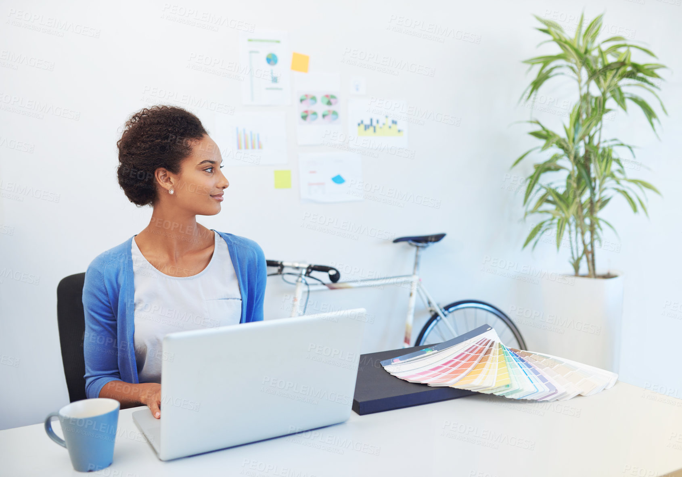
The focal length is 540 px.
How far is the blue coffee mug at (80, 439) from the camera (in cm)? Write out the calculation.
Endpoints: (45, 430), (116, 430)
True size ≈ 10.8 cm
Apparent size = 116 - 45 = 71 px
Depth = focal length × true size / apparent size = 540 × 10.8 / 71 = 82.1 cm
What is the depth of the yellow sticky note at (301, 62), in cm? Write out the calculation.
Endpoints: (301, 53), (299, 71)
True size ≈ 8.6 cm
Apparent size = √((301 - 299)² + (71 - 53)²) = 18 px
Depth = focal length × true size / apparent size = 540 × 8.6 / 18 = 258.0 cm
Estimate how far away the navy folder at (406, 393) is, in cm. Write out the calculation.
Endpoints: (359, 360), (490, 328)
True size ≈ 27.0 cm
Apparent size = √((490 - 359)² + (360 - 328)²) = 135 px
Depth = focal length × true size / apparent size = 540 × 27.0 / 135 = 108.0 cm
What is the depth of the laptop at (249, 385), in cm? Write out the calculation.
Endpoints: (133, 413), (356, 381)
True size ≈ 35.6 cm
Apparent size = √((356 - 133)² + (413 - 381)²) = 225 px
Depth = focal length × true size / apparent size = 540 × 35.6 / 225 = 85.4 cm
